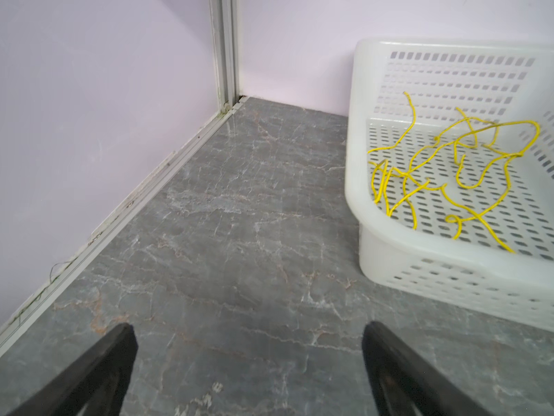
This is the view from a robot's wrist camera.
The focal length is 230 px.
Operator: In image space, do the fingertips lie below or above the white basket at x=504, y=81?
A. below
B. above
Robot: A
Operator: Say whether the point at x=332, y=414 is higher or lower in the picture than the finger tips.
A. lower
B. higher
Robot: A
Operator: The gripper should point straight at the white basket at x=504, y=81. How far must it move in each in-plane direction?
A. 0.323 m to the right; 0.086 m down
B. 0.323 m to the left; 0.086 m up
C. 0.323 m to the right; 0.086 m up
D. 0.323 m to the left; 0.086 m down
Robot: C
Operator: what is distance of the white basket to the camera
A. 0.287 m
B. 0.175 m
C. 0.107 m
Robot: A
